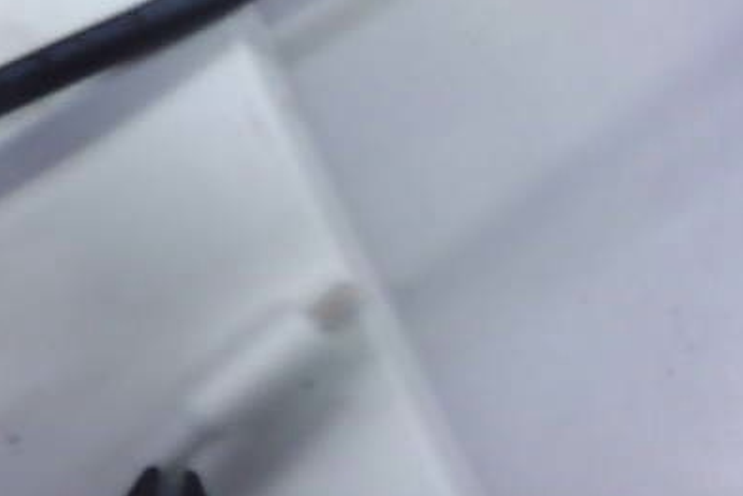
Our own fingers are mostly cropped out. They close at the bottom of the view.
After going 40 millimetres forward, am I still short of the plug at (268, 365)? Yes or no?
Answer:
No
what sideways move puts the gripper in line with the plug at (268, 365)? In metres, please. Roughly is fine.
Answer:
Right by 0.01 metres
